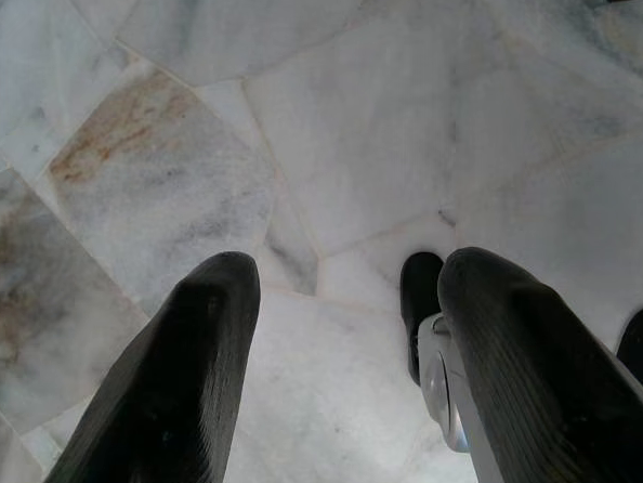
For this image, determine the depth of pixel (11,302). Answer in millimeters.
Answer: around 779mm
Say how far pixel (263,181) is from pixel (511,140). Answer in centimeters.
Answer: around 38.0cm
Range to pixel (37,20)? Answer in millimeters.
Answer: around 787mm
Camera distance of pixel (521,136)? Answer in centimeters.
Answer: around 64.4cm
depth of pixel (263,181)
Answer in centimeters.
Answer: around 70.3cm
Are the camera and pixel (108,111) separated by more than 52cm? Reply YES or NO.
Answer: YES
